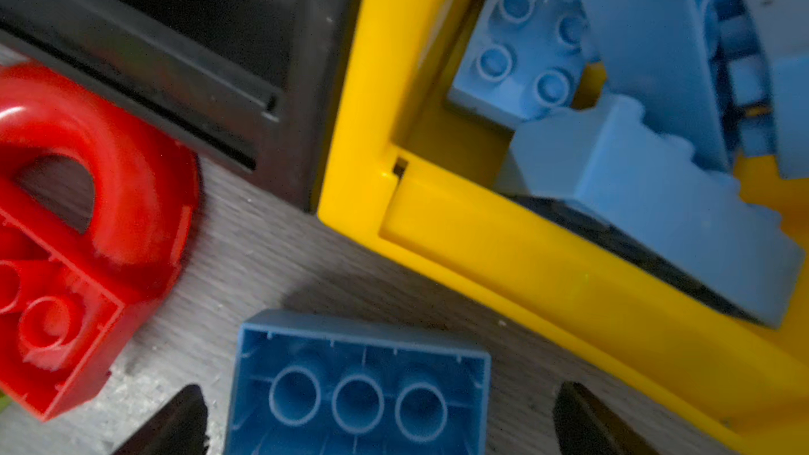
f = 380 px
### The blue brick at pixel <589, 159> fixed: must the gripper move left to align with it?
a) Yes b) No
b

### In which vertical direction within the image would the gripper move away from the blue brick at pixel <589, 159>?
a) up b) down
b

